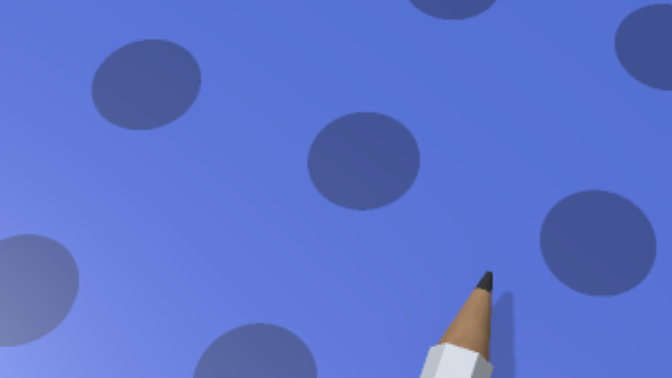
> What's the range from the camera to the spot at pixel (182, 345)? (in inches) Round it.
Roughly 7 inches.
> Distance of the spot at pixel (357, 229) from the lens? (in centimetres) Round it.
I'd estimate 18 centimetres.
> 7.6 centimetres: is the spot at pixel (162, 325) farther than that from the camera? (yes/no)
Yes
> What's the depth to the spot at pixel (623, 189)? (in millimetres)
It's roughly 175 millimetres from the lens.
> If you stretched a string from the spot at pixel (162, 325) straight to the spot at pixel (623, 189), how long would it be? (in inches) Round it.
Somewhere around 3 inches.
